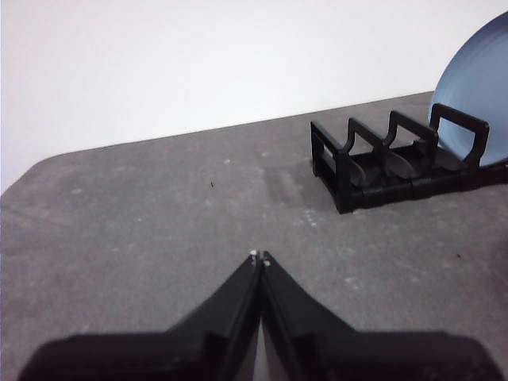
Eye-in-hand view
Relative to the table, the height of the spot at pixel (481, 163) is 2.9 centimetres.
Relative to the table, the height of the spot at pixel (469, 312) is 0.0 centimetres.
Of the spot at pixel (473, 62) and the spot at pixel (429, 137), the spot at pixel (429, 137) is lower.
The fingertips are 13.9 centimetres off the table.
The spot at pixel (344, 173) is 4.8 centimetres above the table.
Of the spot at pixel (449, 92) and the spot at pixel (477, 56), the spot at pixel (449, 92) is lower.
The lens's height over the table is 22.5 centimetres.
